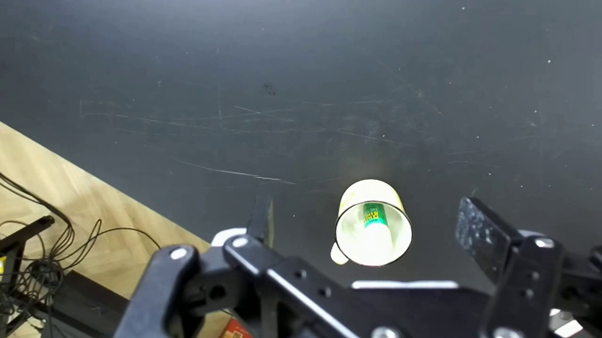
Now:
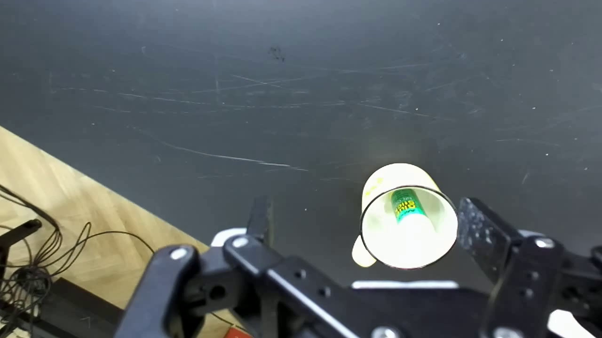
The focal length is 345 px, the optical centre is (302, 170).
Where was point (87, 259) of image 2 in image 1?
[97, 253]
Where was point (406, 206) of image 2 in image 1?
[371, 216]
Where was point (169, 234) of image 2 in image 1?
[173, 231]
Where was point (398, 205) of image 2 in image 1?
[366, 215]
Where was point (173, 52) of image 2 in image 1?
[184, 86]
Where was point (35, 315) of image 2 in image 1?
[48, 305]
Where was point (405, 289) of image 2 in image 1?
on the gripper
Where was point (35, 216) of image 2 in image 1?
[49, 212]
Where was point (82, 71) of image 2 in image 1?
[107, 100]
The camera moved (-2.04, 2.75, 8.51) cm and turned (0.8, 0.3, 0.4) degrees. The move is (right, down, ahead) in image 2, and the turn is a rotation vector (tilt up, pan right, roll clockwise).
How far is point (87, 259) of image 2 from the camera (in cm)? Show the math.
In image 1: (97, 253)
Lens distortion: small
With the camera's turn undone = (97, 253) rotated by (-0.8, -0.3, -0.4) degrees = (94, 260)
Disparity in x = 94 − 87 = 7 px, too small to triangulate
Depth by eye ≈ 153.8 cm
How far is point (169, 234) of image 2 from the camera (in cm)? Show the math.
In image 1: (173, 231)
Lens distortion: small
With the camera's turn undone = (173, 231) rotated by (-0.8, -0.3, -0.4) degrees = (171, 237)
Disparity in y = 237 − 234 = 3 px, too small to triangulate
Depth by eye ≈ 142.2 cm
